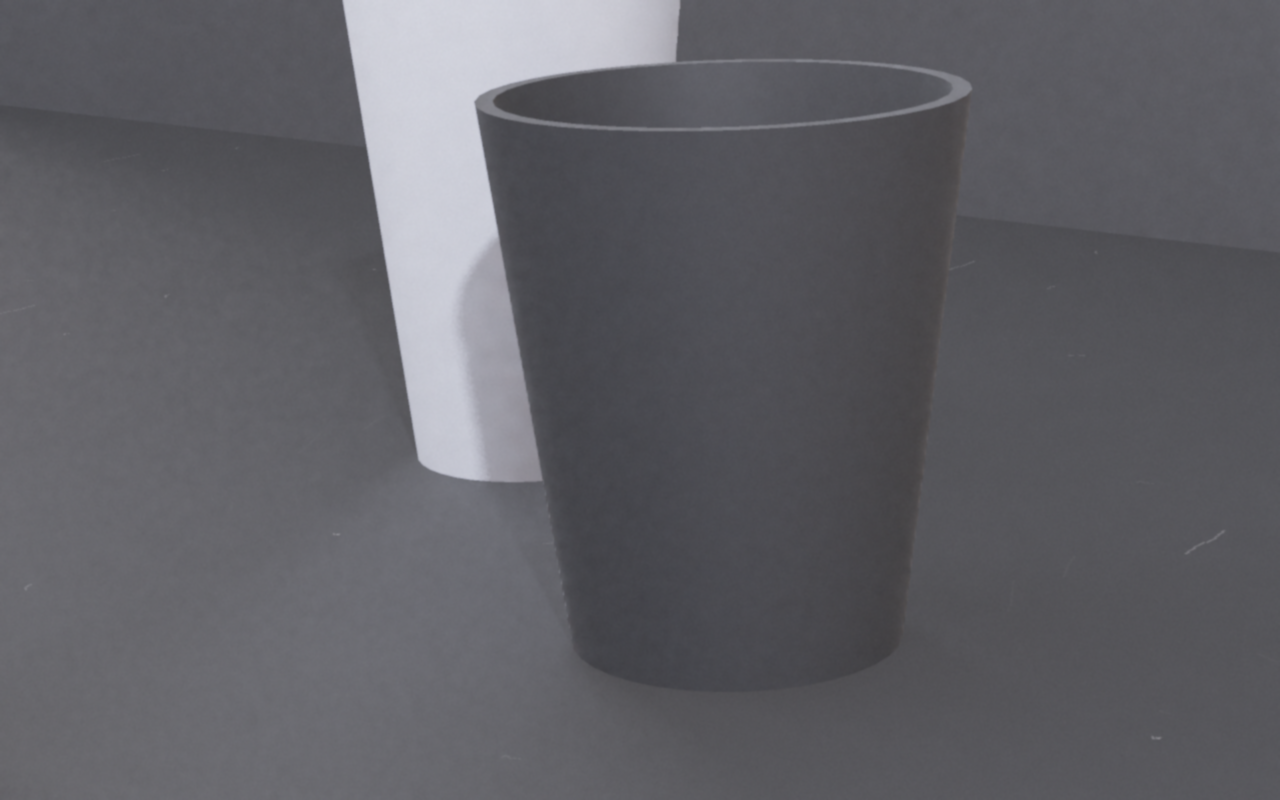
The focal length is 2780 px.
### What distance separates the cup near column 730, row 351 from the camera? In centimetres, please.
approximately 42.9 cm

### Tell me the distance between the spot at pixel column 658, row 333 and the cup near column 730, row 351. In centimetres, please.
approximately 1.1 cm

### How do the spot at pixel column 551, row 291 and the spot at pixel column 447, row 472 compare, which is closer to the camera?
the spot at pixel column 551, row 291

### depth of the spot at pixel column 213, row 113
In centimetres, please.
approximately 106.8 cm

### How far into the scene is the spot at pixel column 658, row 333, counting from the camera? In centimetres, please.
approximately 43.0 cm

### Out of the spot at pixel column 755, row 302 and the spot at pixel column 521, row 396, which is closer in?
the spot at pixel column 755, row 302

